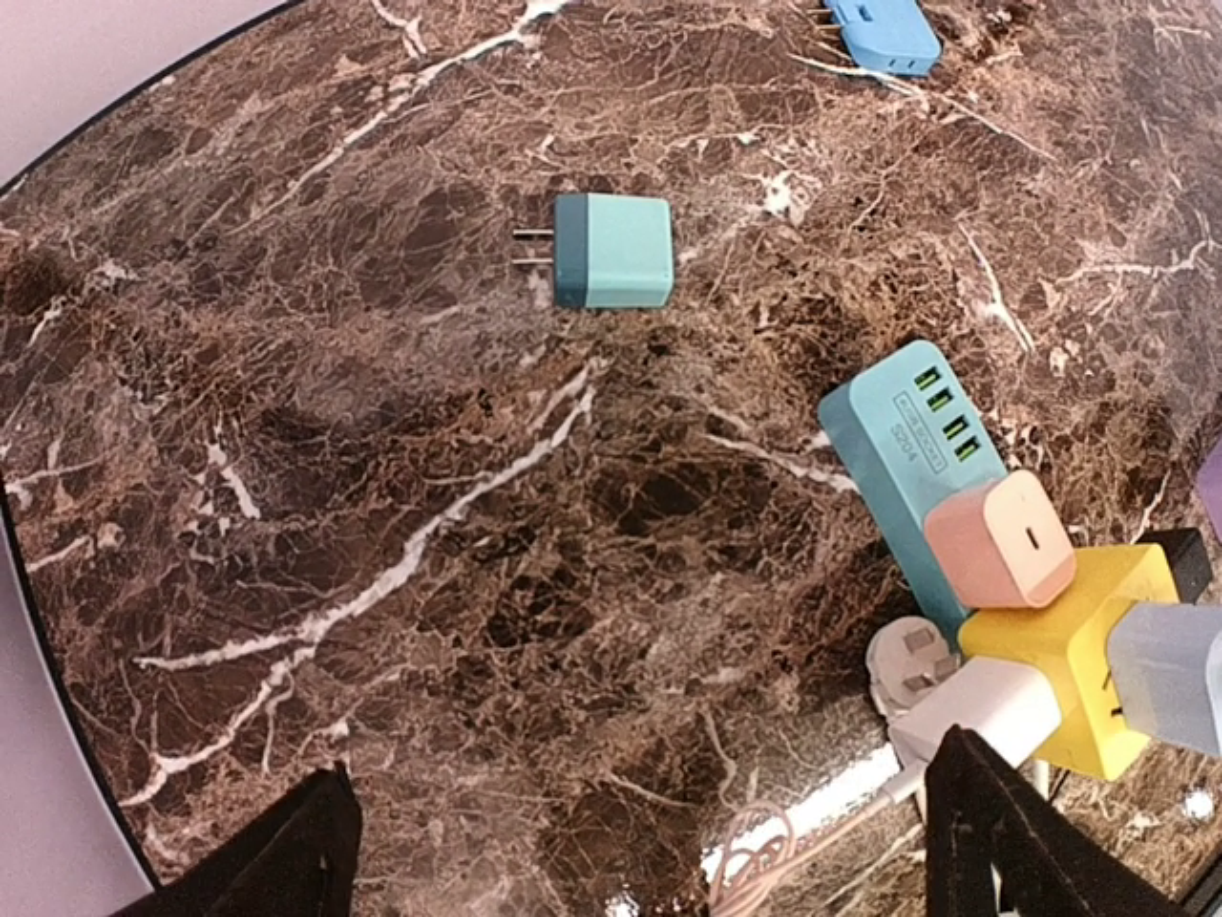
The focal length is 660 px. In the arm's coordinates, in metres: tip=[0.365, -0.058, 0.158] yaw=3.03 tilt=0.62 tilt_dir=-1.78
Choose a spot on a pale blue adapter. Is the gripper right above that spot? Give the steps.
Pale blue adapter: at (909, 440)
Where the gripper would land: (582, 683)
Offset right in the picture ≈ 0.120 m
Offset up in the picture ≈ 0.084 m
Picture right, in the arm's axes = (cos(yaw), sin(yaw)) = (cos(3.03), sin(3.03)) = (-0.994, 0.111)
Picture up, in the arm's axes = (-sin(yaw), cos(yaw)) = (-0.111, -0.994)
Move = offset right · picture right + offset up · picture up = 0.120 · (-0.994, 0.111) + 0.084 · (-0.111, -0.994) = (-0.129, -0.070) m
New position = tip + move = (0.365, -0.058) + (-0.129, -0.070) = (0.236, -0.128) m
Distance to move = √((-0.129)² + (-0.070)²) = 0.147 m
Lined up (within 0.02 m)? 0.147 ≥ 0.02, so no
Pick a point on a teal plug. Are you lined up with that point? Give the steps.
Teal plug: at (613, 262)
Where the gripper would land: (582, 683)
Offset right in the picture ≈ 0.012 m
Offset up in the picture ≈ 0.151 m
Picture right, in the arm's axes = (cos(yaw), sin(yaw)) = (cos(3.03), sin(3.03)) = (-0.994, 0.111)
Picture up, in the arm's axes = (-sin(yaw), cos(yaw)) = (-0.111, -0.994)
Move = offset right · picture right + offset up · picture up = 0.012 · (-0.994, 0.111) + 0.151 · (-0.111, -0.994) = (-0.029, -0.149) m
New position = tip + move = (0.365, -0.058) + (-0.029, -0.149) = (0.336, -0.207) m
Distance to move = √((-0.029)² + (-0.149)²) = 0.152 m
Lined up (within 0.02 m)? 0.152 ≥ 0.02, so no
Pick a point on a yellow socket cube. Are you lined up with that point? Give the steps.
Yellow socket cube: at (1058, 639)
Where the gripper would land: (582, 683)
Offset right in the picture ≈ 0.139 m
Offset up in the picture ≈ 0.012 m
Picture right, in the arm's axes = (cos(yaw), sin(yaw)) = (cos(3.03), sin(3.03)) = (-0.994, 0.111)
Picture up, in the arm's axes = (-sin(yaw), cos(yaw)) = (-0.111, -0.994)
Move = offset right · picture right + offset up · picture up = 0.139 · (-0.994, 0.111) + 0.012 · (-0.111, -0.994) = (-0.139, 0.004) m
New position = tip + move = (0.365, -0.058) + (-0.139, 0.004) = (0.226, -0.054) m
Distance to move = √((-0.139)² + 0.004²) = 0.139 m
Lined up (within 0.02 m)? 0.139 ≥ 0.02, so no
